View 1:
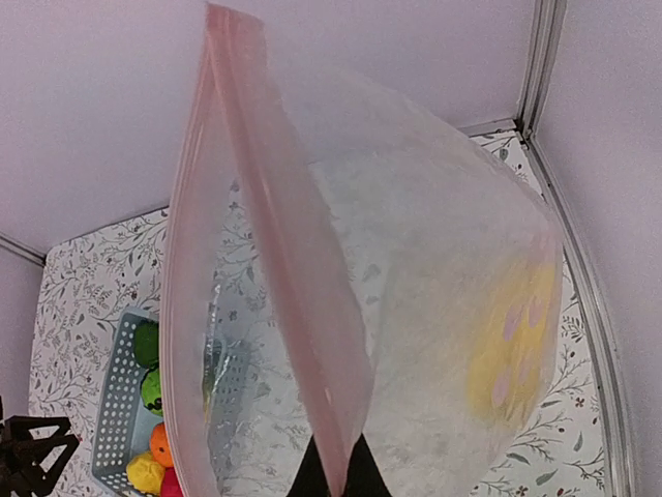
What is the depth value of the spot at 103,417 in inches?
Approximately 16.5 in.
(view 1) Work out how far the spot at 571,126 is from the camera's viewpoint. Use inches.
Approximately 16.0 in.
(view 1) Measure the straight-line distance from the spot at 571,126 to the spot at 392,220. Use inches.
Approximately 12.0 in.
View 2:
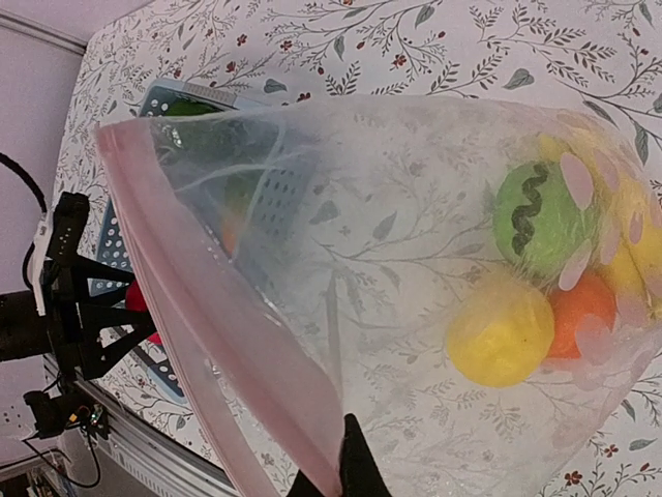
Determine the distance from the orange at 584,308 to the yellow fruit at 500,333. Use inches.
Approximately 3.0 in.
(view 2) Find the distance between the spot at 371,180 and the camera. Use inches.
Approximately 12.4 in.
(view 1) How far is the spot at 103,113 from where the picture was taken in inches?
Approximately 16.7 in.
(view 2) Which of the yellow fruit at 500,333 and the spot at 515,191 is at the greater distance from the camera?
The spot at 515,191.
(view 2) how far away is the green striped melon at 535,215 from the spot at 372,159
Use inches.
Approximately 6.0 in.
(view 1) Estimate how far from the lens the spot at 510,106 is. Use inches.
Approximately 20.1 in.
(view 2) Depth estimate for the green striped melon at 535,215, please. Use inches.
Approximately 9.9 in.
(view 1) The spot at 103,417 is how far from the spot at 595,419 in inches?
Approximately 27.3 in.
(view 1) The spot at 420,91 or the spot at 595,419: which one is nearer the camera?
The spot at 595,419.
